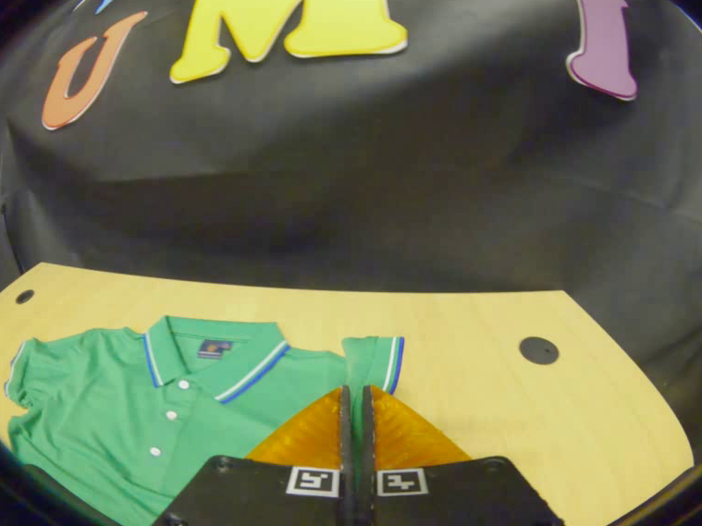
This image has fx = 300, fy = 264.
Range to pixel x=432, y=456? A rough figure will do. It's about 8cm away.
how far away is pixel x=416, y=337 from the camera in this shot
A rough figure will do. Somewhere near 33cm.
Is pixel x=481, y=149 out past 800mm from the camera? No
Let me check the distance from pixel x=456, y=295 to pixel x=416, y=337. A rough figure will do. I get 13cm.
